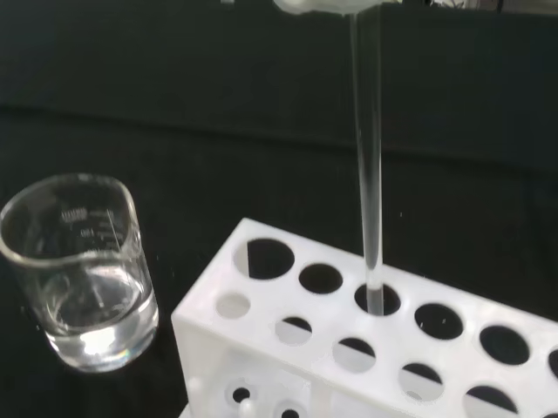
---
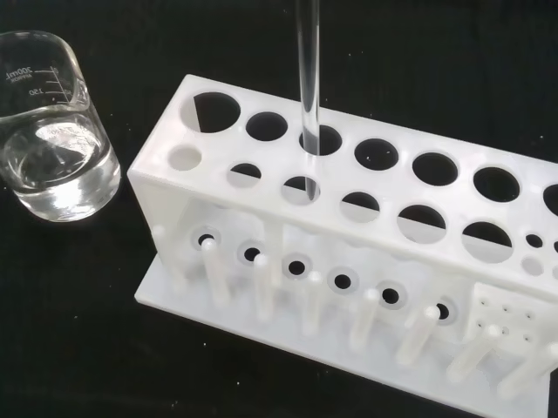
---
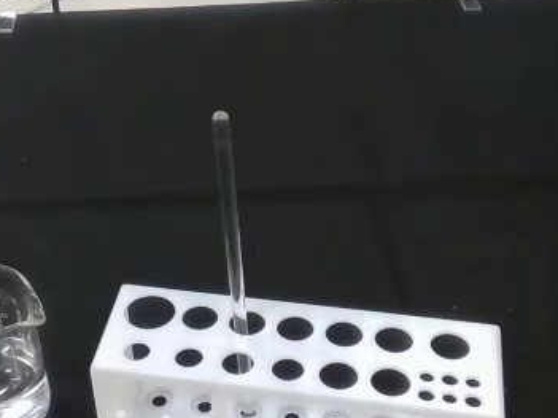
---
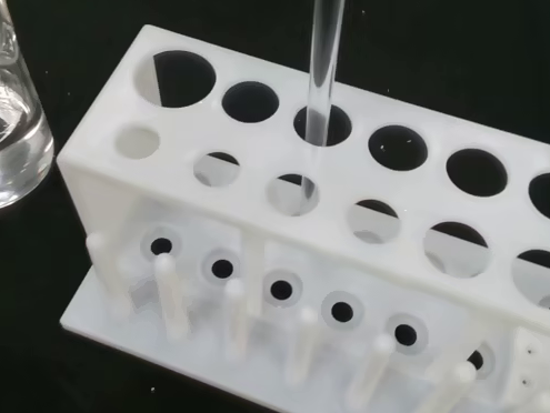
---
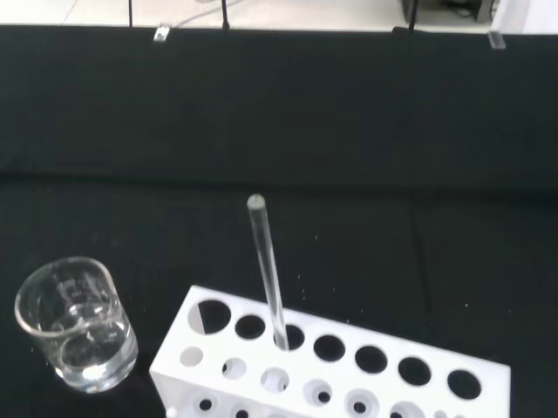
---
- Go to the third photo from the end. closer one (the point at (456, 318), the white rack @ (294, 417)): the white rack @ (294, 417)
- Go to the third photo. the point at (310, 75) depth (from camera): 95 centimeters
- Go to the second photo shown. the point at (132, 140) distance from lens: 37 centimeters
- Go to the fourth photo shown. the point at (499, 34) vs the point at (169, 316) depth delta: 13 centimeters
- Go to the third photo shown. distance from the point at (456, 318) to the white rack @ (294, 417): 21 centimeters
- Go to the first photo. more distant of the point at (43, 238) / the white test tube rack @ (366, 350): the point at (43, 238)
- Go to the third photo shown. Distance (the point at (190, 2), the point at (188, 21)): 167 centimeters
